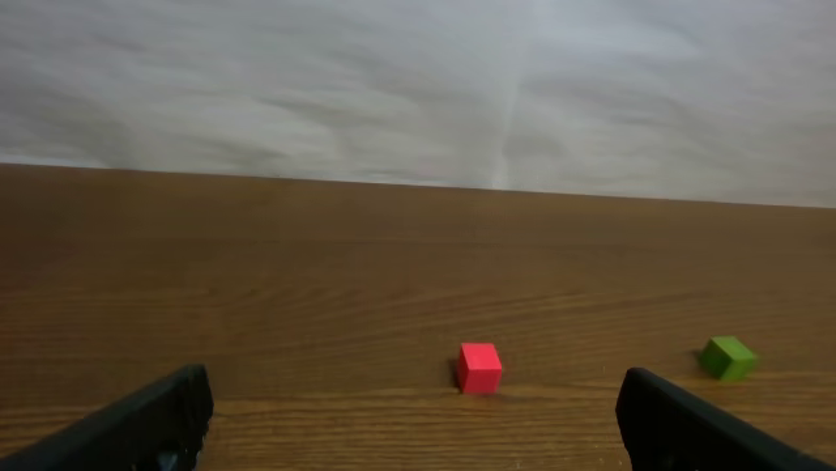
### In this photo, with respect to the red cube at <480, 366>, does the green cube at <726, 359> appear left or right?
right

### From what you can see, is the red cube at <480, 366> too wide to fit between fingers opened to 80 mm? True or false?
false

